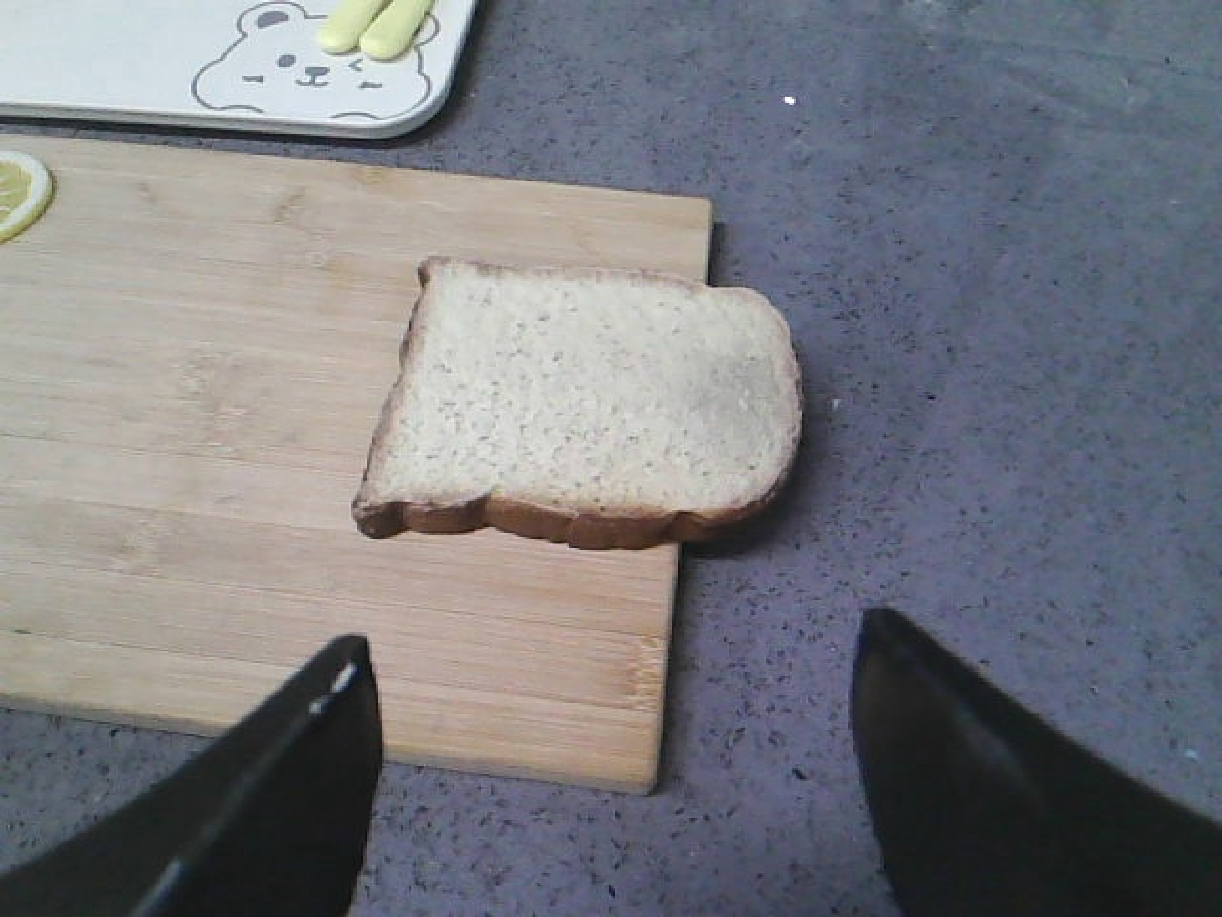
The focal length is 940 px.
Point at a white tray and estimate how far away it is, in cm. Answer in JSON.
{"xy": [155, 58], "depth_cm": 47.3}
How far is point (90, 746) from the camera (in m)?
0.279
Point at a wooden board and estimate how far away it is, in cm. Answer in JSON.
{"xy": [231, 440], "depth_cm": 32.4}
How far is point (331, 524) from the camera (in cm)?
30.5
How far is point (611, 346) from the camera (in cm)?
32.5
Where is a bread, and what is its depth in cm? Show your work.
Pixel: (589, 402)
Edges: (388, 396), (801, 426)
Size in pixels = sqrt((801 - 388)^2 + (426 - 396)^2) = 414 px
Actual size ≈ 13.7 cm
Distance from the camera = focal length * actual size / size in pixels = 940 * 13.7 / 414 = 31.1 cm
